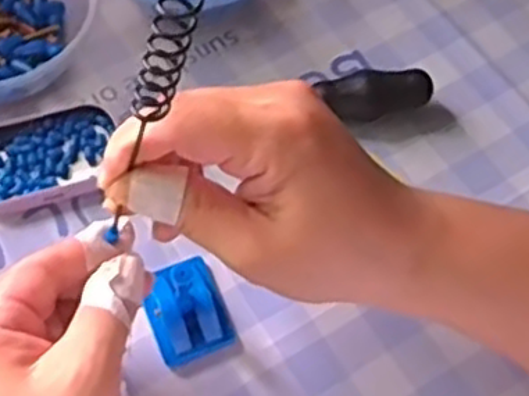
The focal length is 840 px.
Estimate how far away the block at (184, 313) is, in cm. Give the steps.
Opposite edges: (167, 265), (203, 357)
True size ≈ 4.5 cm
Size in the image = √((203 − 167)² + (357 − 265)²) = 99 px
Depth = focal length × true size ÷ size in the image = 840 × 4.5 ÷ 99 = 38.2 cm
